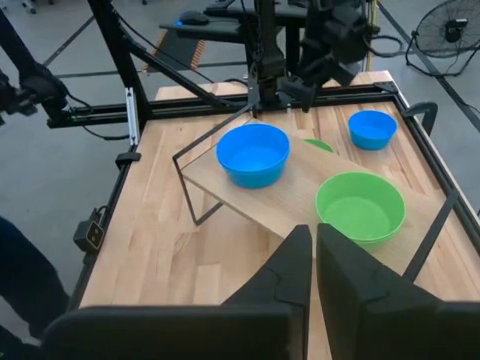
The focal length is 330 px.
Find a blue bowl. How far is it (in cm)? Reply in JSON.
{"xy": [253, 146], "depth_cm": 58.3}
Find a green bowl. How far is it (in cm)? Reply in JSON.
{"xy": [360, 205], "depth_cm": 47.5}
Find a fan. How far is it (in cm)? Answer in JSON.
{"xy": [453, 31], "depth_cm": 255.4}
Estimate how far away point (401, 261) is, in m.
0.431
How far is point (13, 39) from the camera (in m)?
0.745
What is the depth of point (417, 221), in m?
0.477
